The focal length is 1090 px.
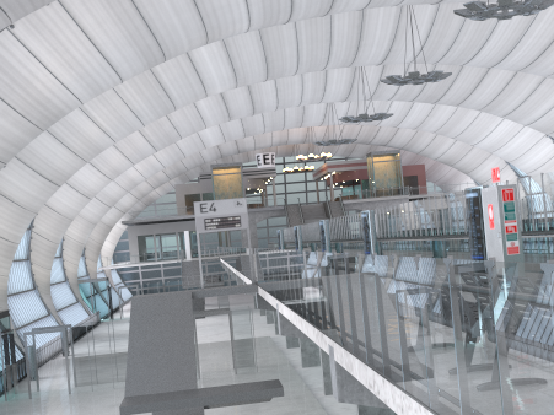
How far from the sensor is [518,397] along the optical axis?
16.8 feet

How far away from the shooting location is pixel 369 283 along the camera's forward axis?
9.69 meters

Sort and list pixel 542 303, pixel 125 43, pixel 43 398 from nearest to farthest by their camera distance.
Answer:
pixel 542 303 < pixel 125 43 < pixel 43 398

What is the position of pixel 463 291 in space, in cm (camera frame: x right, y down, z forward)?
(105, 48, 608)

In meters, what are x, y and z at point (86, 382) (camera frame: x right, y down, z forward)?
(-8.72, 8.12, 51.96)

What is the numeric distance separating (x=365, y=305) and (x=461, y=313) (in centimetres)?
388

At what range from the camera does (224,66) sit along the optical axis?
6447cm

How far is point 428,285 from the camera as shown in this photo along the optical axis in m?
7.07

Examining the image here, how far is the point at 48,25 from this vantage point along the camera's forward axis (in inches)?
1704

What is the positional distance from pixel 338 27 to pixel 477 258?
148 ft

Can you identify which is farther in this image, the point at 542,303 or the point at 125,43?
the point at 125,43

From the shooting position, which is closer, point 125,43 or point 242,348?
point 125,43

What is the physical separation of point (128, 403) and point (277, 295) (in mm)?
4573

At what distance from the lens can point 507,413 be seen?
5.35 m

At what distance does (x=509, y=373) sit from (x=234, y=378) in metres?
46.4

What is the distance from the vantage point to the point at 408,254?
33.2 m

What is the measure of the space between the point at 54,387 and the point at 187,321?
27.5 metres

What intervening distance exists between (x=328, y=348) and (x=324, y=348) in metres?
0.48

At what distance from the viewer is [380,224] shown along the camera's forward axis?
4731 centimetres

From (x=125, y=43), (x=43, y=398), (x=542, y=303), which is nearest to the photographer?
(x=542, y=303)

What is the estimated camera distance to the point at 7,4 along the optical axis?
99.4 ft

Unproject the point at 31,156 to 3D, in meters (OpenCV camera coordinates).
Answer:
(-13.59, -2.84, 63.18)
